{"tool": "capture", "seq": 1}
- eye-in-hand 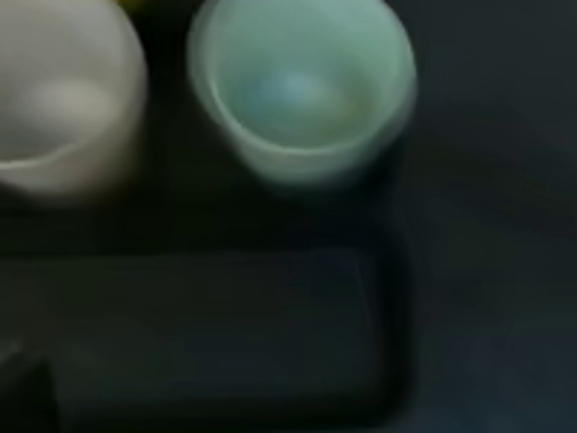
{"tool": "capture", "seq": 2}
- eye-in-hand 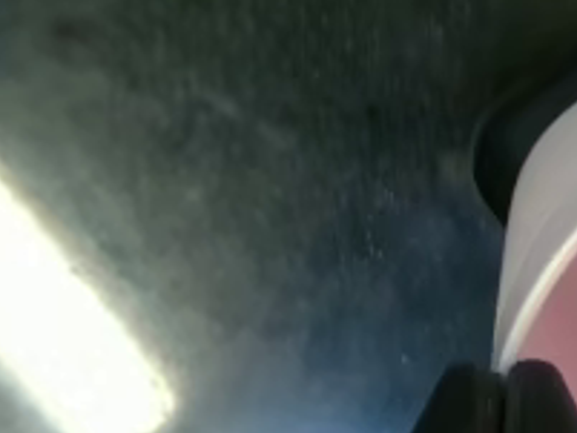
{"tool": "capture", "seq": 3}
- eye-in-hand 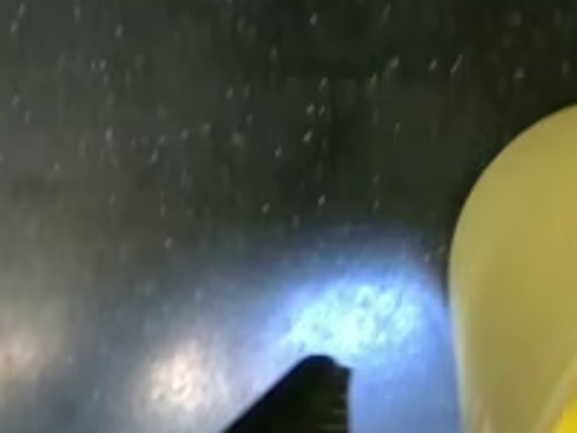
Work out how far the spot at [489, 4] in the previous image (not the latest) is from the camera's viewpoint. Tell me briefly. About 292 millimeters.
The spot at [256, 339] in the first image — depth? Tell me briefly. I'd say 399 millimeters.
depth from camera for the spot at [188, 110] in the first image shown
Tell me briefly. Depth: 421 millimeters.
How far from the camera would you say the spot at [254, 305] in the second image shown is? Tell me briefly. Roughly 303 millimeters from the viewpoint.
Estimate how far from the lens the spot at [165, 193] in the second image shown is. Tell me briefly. That's 301 millimeters.
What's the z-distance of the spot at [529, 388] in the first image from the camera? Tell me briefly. The camera is 397 millimeters from the spot at [529, 388] in the first image.
